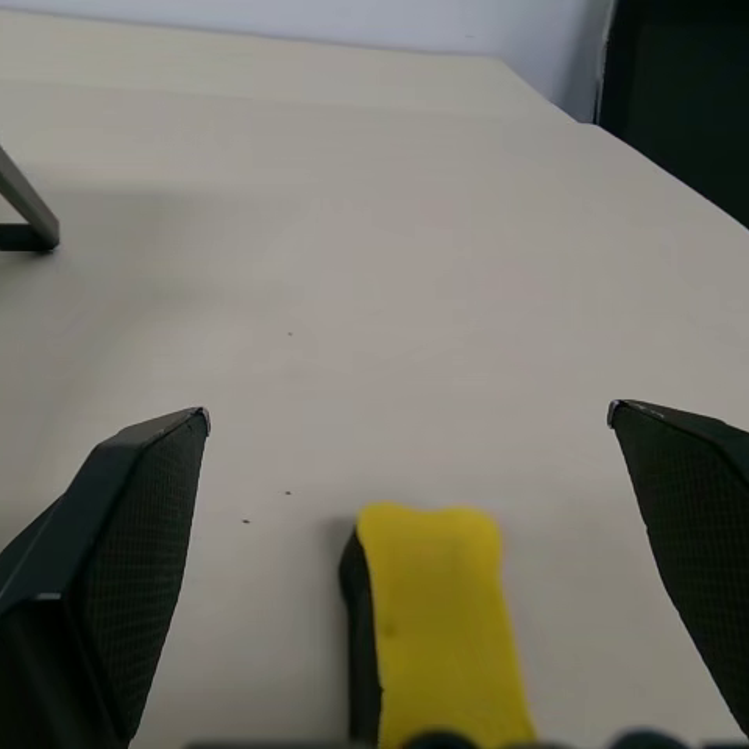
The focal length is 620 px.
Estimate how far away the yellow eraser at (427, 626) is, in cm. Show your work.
True size: about 3.6 cm
Edge pixels: (349, 632), (511, 621)
Size in the image = sqrt((511 - 349)^2 + (632 - 621)^2) = 162 px
Depth = focal length * true size / size in the image = 620 * 3.6 / 162 = 13.8 cm
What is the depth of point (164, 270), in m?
0.24
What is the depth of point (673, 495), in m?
0.09
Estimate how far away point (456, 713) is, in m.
0.12
